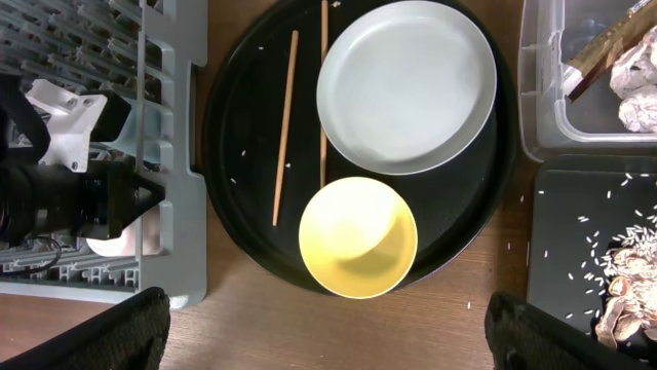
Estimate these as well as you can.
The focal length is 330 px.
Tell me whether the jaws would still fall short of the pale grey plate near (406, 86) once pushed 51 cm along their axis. no
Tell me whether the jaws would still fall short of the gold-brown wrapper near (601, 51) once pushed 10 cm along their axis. yes
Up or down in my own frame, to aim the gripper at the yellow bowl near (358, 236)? down
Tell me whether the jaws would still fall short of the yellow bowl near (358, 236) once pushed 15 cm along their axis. yes
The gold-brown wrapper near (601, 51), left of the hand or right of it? right
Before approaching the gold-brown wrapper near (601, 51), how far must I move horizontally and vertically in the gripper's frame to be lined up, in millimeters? right: 244 mm, up: 56 mm
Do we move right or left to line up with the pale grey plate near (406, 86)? right
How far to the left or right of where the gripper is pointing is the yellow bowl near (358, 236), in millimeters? right: 36 mm
